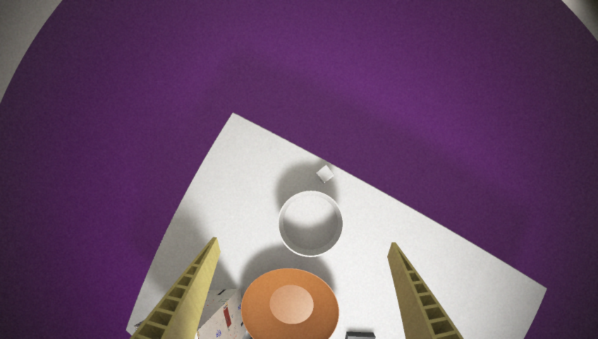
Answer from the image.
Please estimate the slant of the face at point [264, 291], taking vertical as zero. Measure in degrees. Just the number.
46
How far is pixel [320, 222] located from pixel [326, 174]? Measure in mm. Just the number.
104
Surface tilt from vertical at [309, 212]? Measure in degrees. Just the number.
90
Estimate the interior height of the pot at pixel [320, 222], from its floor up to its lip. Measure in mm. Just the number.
71
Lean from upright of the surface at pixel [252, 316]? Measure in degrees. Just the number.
40
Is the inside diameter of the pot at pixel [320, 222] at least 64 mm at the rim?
yes
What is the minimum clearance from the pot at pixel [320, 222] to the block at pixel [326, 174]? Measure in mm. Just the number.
26
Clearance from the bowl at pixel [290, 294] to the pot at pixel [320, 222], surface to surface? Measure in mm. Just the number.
30
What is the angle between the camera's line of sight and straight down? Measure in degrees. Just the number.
11
